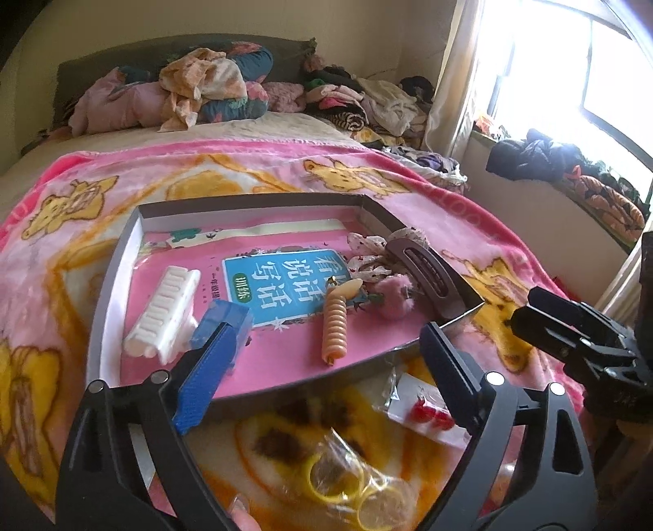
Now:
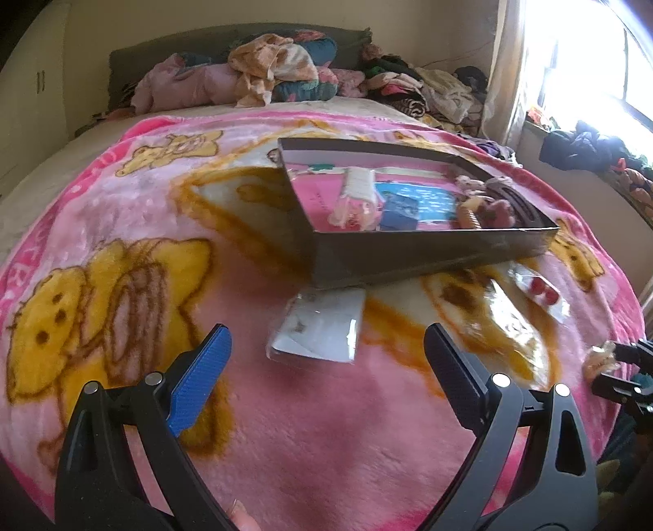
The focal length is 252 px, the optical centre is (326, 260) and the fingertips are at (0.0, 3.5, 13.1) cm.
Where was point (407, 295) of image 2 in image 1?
[212, 447]
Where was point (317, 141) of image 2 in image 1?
[182, 203]
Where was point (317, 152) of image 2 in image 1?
[181, 217]
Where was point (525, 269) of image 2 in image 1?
[411, 382]
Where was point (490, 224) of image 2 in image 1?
[374, 313]
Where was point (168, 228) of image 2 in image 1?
[38, 330]
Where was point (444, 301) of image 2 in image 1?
[256, 455]
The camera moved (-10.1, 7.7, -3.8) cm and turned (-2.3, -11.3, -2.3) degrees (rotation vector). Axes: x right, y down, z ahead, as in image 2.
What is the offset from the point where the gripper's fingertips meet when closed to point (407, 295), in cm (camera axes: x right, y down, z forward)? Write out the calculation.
In image 1: (212, 447)
Lens distortion: too large to triangulate
Depth ≈ 15.8 cm
Right of the camera ≈ 5.4 cm
Down from the camera ≈ 2.3 cm
Offset = (right, down, depth) − fingertips = (5.4, 2.3, 15.8) − (0.0, 3.5, 13.1) = (5.4, -1.2, 2.7) cm
Between the fingers? no
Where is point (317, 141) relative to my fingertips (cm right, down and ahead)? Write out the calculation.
In image 1: (182, 203)
Lens distortion: too large to triangulate
Depth ≈ 30.6 cm
Right of the camera ≈ -1.1 cm
Down from the camera ≈ -15.7 cm
Offset = (right, down, depth) − fingertips = (-1.1, -15.7, 30.6) − (0.0, 3.5, 13.1) = (-1.1, -19.2, 17.5) cm
Between the fingers? no
